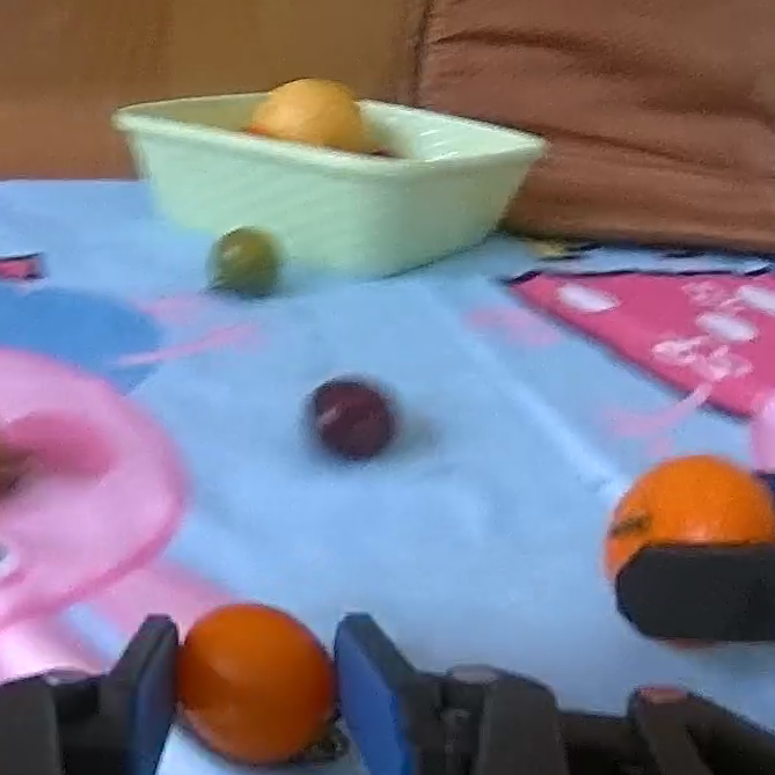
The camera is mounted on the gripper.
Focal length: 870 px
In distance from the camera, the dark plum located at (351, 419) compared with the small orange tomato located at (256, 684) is farther.
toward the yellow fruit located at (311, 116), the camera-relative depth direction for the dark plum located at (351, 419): farther
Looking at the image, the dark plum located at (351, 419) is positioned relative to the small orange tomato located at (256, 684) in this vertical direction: up.
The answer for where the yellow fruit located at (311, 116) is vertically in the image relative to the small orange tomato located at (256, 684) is up.
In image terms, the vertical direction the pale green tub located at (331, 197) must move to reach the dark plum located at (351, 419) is down.
